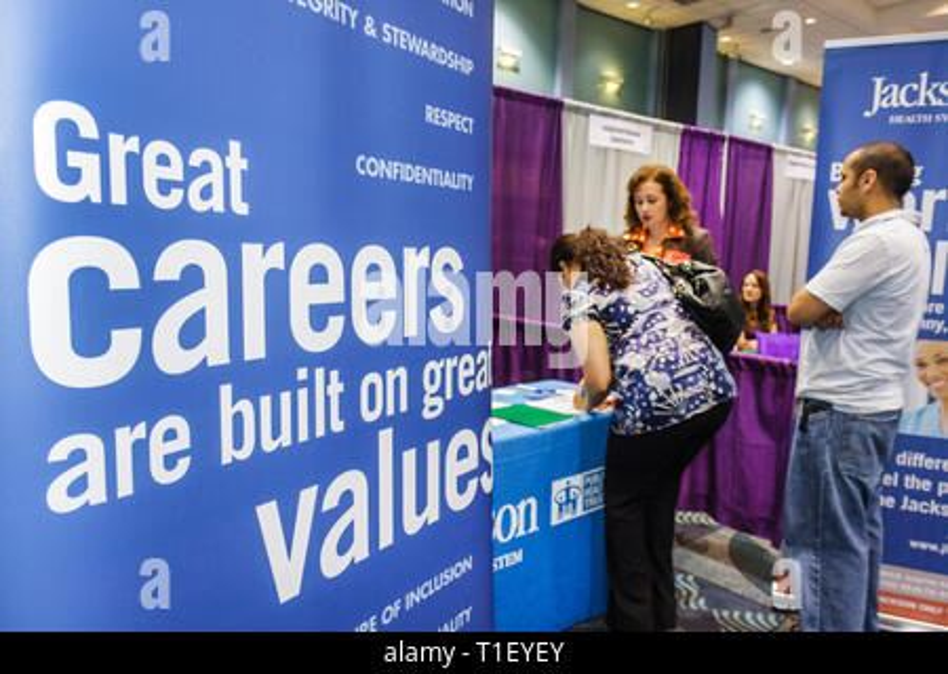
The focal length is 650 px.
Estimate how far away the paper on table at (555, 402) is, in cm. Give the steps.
Endpoints: (529, 404), (577, 410)
Real span ≈ 17.0 cm
Span in the image = √((577 - 529)² + (410 - 404)²) = 48 px
Distance from the camera = focal length × real span / span in the image = 650 × 17.0 / 48 = 230.2 cm
